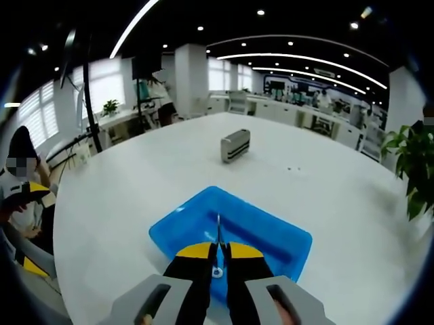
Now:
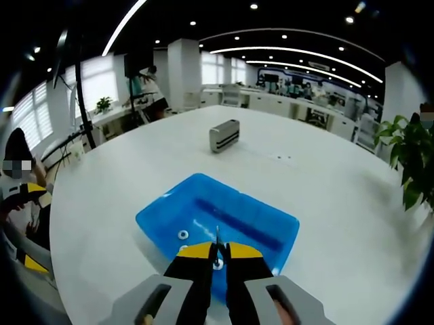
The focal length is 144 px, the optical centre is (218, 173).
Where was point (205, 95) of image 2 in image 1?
[211, 101]
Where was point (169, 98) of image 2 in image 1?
[177, 103]
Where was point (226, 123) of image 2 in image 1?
[237, 133]
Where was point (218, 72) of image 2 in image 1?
[224, 78]
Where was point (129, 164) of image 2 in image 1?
[138, 172]
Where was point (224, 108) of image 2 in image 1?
[232, 116]
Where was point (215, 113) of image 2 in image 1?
[224, 121]
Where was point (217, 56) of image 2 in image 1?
[224, 62]
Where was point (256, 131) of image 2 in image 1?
[265, 141]
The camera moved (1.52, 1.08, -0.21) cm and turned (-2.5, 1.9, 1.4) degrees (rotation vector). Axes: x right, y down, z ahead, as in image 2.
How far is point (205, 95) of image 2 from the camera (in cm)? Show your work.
In image 1: (211, 101)
Lens distortion: too large to triangulate
Estimated depth: about 304.8 cm
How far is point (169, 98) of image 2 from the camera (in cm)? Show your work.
In image 1: (177, 103)
Lens distortion: too large to triangulate
Estimated depth: about 382.5 cm
